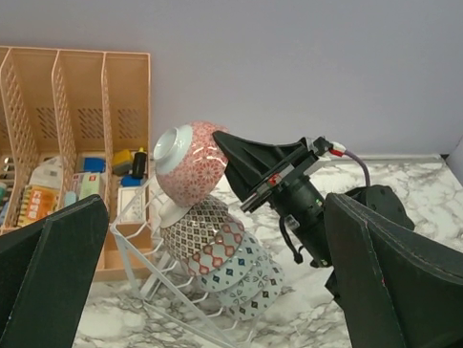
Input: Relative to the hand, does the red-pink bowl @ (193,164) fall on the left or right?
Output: Left.
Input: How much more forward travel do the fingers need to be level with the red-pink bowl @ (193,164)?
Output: 18.7 cm.
